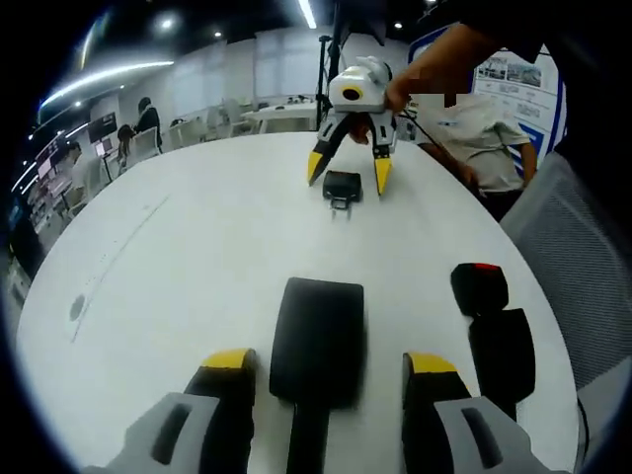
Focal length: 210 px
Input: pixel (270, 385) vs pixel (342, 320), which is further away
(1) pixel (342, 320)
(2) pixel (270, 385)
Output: (1) pixel (342, 320)
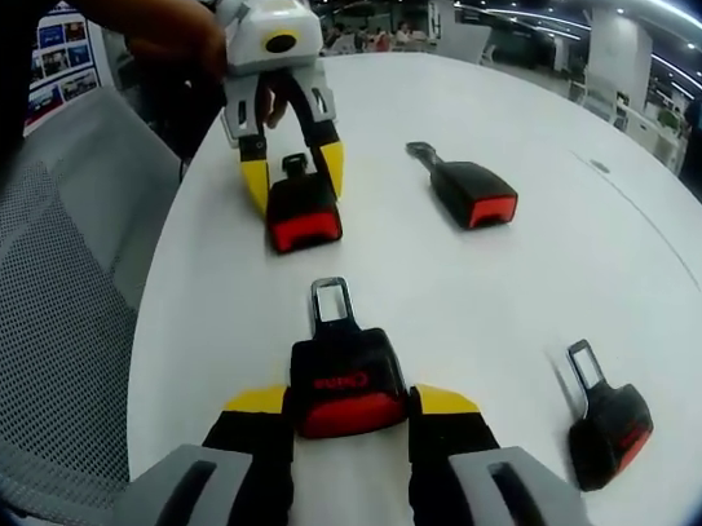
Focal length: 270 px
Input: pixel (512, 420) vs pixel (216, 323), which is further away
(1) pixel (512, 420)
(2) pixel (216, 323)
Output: (2) pixel (216, 323)
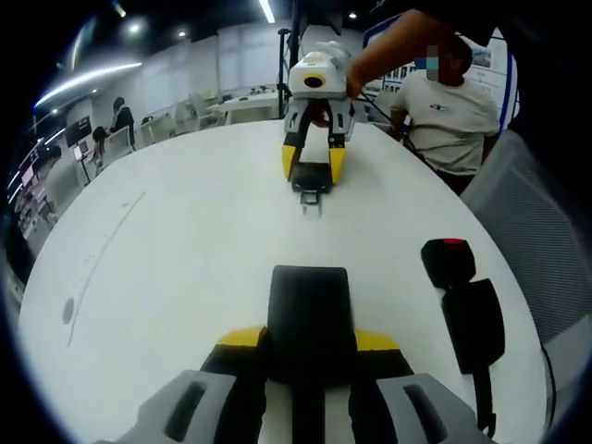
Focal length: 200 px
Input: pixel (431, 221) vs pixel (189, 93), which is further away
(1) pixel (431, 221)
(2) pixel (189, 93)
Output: (2) pixel (189, 93)
